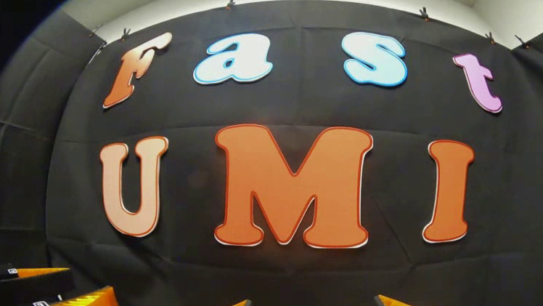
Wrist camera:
Q1. Measure how much further back point (x=165, y=108) is relative to point (x=317, y=221). Answer in millimeters. Number only.
A1. 126

Q2. Find the depth of point (x=341, y=154). Answer in millimeters. Number only.
A2. 489

Q3. Need depth of point (x=349, y=64) from the camera. Answer in millimeters. Number only.
A3. 554

Q4. How far does the camera sit from point (x=362, y=162), in millimeters? Number only.
A4. 483

Q5. If I drew a straight line from point (x=349, y=64) to point (x=317, y=221), how long would it be, in millimeters? Number only.
A5. 444

